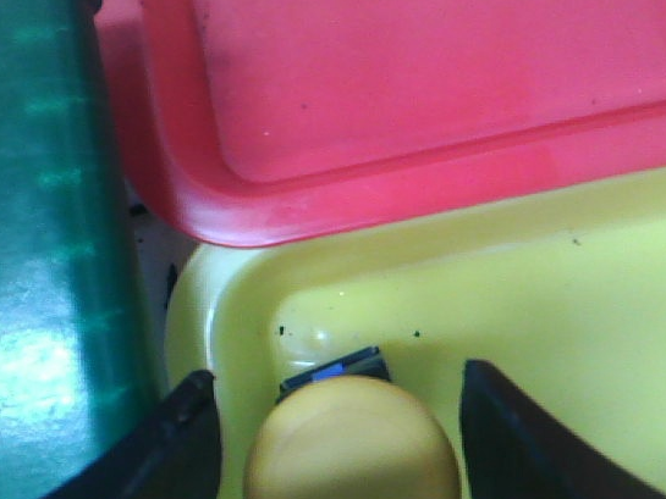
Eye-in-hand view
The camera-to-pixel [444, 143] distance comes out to 192 mm.
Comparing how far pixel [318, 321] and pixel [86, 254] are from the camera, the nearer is pixel [86, 254].
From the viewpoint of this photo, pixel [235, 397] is 162 mm away.
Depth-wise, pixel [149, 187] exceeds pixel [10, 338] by 44 mm.
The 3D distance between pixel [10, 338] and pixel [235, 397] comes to 62 mm.
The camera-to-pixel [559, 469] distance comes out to 77 mm.
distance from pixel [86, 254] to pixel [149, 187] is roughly 44 mm
